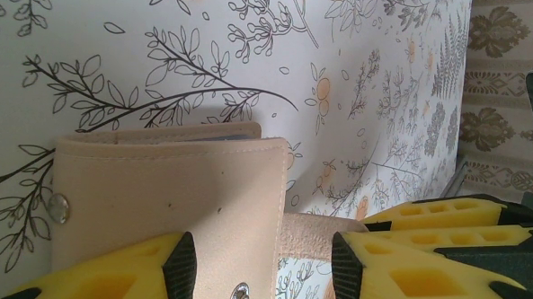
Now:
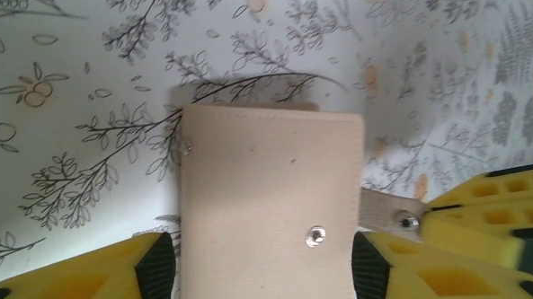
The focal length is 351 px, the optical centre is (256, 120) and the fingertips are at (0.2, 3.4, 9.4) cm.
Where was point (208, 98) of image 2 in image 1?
[102, 128]
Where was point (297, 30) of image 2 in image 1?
[241, 30]
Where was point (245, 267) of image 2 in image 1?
out of view
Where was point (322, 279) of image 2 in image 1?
out of view
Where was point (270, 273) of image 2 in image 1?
out of view
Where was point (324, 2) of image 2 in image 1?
out of view
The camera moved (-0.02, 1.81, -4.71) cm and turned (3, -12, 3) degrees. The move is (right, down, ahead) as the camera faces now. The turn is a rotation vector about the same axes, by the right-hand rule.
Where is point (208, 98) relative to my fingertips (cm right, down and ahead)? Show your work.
Same point in image 1: (102, 128)
Lens distortion: small
Corrected for the turn = (102, 128) rotated by (-3, 12, -3) degrees = (184, 151)
Disparity in y = 151 − 98 = 53 px
Pixels from centre = 151 − 120 = 31 px
Depth = (focal length × move down − pixels from centre × move ahead) / disparity = (351 × 1.81 − 31 × (-4.71)) / 53 = (635.31 − (-146.01)) / 53 = 781.32 / 53 = 14.7 cm
Right of the camera = (x − centre x) × depth / focal length = (208 − 256) × 14.7 / 351 = -2.0 cm
Down from the camera = (y − centre y) × depth / focal length = (98 − 120) × 14.7 / 351 = -0.9 cm
Offset = (right, down, depth) − fingertips = (-2.0, -0.9, 14.7) − (0.2, 3.4, 9.4) = (-2.2, -4.3, 5.3) cm
Is that point where the fingertips would close? no
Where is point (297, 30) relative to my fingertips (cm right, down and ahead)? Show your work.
Same point in image 1: (241, 30)
Lens distortion: small
Corrected for the turn = (241, 30) rotated by (-3, 12, -3) degrees = (311, 47)
Disparity in y = 47 − 30 = 17 px
Pixels from centre = 47 − 120 = -73 px
Depth = (focal length × move down − pixels from centre × move ahead) / disparity = (351 × 1.81 − (-73) × (-4.71)) / 17 = (635.31 − 343.83) / 17 = 291.48 / 17 = 17.1 cm
Right of the camera = (x − centre x) × depth / focal length = (297 − 256) × 17.1 / 351 = 2.0 cm
Down from the camera = (y − centre y) × depth / focal length = (30 − 120) × 17.1 / 351 = -4.4 cm
Offset = (right, down, depth) − fingertips = (2.0, -4.4, 17.1) − (0.2, 3.4, 9.4) = (1.8, -7.8, 7.7) cm
Is that point where the fingertips would close? no
